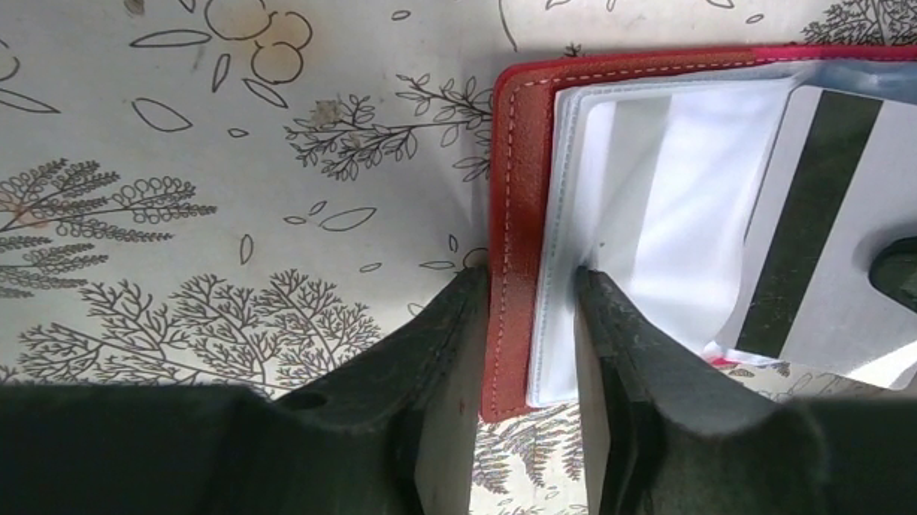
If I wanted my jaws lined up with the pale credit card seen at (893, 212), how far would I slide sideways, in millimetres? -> 86 millimetres to the right.
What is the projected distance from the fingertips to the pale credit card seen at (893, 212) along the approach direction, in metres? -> 0.015 metres from the fingertips.
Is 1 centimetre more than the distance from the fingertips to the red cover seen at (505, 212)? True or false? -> False
